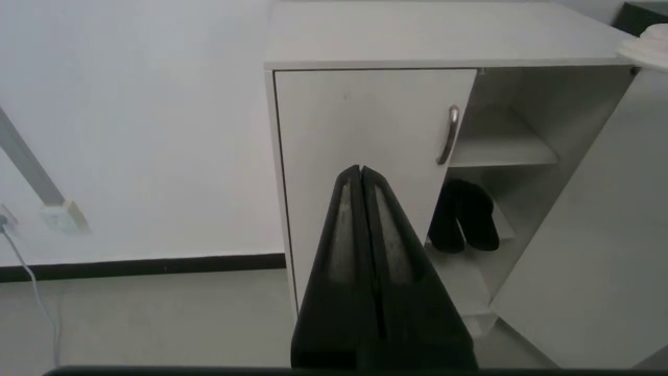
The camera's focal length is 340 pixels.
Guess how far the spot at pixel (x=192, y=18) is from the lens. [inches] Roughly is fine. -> around 24 in
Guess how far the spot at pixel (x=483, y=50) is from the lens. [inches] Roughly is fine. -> around 17 in
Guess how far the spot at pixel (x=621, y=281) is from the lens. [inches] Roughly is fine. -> around 24 in
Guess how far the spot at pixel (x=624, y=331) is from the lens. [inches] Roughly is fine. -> around 25 in
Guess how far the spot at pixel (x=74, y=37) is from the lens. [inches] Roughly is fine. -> around 24 in
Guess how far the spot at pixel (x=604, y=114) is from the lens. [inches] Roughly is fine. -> around 21 in
